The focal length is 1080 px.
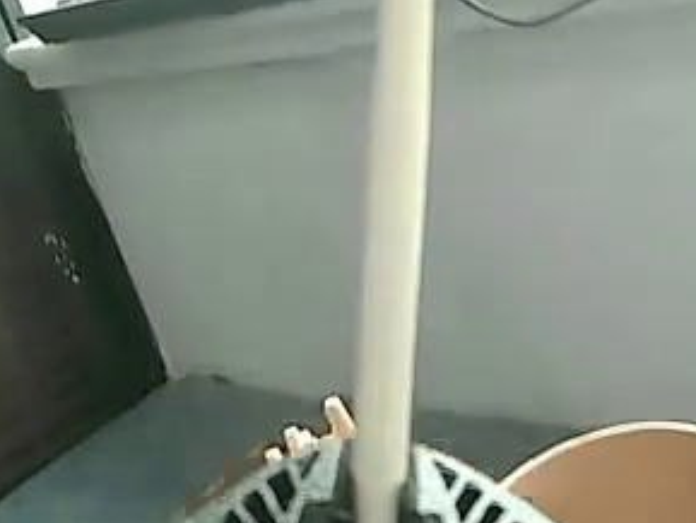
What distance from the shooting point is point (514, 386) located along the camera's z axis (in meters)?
0.646

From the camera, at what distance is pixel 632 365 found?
0.583m

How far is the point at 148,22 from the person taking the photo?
0.635 meters

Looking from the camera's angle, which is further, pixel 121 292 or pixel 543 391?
pixel 121 292

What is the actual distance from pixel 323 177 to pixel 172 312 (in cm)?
21.9

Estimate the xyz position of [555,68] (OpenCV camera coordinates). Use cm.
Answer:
(10.2, -9.5, 52.8)

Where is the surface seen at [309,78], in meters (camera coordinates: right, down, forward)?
(-0.022, -0.106, 0.631)

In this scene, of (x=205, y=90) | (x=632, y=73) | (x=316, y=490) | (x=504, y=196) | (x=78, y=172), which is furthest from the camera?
(x=78, y=172)

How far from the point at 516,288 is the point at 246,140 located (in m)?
0.199

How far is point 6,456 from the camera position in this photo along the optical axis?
0.796 metres

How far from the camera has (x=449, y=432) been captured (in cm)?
66.5

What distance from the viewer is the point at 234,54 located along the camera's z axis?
62.0 cm

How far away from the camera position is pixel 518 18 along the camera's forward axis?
48.7 centimetres

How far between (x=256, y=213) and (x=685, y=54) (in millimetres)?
322

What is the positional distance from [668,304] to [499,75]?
147mm

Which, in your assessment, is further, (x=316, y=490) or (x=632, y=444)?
(x=632, y=444)

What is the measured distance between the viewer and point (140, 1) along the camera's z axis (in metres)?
0.617

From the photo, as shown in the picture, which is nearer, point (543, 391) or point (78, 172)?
point (543, 391)

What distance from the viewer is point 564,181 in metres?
0.557

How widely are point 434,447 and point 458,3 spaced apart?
27.8 cm

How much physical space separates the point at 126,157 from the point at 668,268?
1.302ft

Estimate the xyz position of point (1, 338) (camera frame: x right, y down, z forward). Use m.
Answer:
(-0.243, 0.055, 0.793)

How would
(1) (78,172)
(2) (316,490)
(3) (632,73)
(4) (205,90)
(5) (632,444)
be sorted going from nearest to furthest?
(2) (316,490), (5) (632,444), (3) (632,73), (4) (205,90), (1) (78,172)
